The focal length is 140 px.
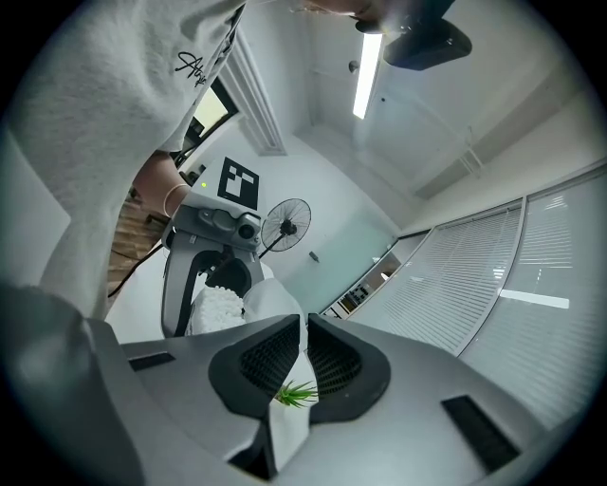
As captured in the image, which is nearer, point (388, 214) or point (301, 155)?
point (388, 214)

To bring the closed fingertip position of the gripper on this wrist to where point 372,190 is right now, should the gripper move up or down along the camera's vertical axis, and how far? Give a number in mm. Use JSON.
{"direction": "up", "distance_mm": 1008}

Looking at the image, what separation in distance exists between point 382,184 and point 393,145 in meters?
0.735

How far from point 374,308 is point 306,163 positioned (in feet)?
8.672

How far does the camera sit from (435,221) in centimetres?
132.9

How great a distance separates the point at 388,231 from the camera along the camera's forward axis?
2233mm

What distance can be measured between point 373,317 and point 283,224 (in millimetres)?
1379

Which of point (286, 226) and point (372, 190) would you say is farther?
point (372, 190)

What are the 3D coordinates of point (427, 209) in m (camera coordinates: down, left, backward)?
(-0.545, -1.954, -1.859)

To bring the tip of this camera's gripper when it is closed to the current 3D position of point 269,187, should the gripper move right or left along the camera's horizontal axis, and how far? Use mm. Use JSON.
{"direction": "left", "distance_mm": 668}

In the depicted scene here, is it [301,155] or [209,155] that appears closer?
[209,155]

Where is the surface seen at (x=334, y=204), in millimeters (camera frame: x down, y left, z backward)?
(-674, -511, -2419)

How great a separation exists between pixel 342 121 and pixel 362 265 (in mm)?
2832

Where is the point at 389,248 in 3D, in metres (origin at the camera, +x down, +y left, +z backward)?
(0.080, -1.401, -2.187)

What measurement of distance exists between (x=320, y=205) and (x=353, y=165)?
1.056 meters

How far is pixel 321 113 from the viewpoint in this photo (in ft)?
8.267

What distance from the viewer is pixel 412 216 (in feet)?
7.264

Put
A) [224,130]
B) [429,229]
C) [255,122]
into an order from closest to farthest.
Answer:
[429,229]
[224,130]
[255,122]

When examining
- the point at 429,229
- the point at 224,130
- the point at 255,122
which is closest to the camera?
the point at 429,229

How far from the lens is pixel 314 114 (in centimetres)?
256.2

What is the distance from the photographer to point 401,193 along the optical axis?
7.537 ft

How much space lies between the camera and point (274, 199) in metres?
2.583

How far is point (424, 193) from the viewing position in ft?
7.117

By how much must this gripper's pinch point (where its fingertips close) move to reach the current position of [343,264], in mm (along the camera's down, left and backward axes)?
(289, -642, -2179)

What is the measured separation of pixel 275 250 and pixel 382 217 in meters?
1.847

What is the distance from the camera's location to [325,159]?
2564mm

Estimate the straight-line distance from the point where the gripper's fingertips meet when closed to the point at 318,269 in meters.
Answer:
2.268
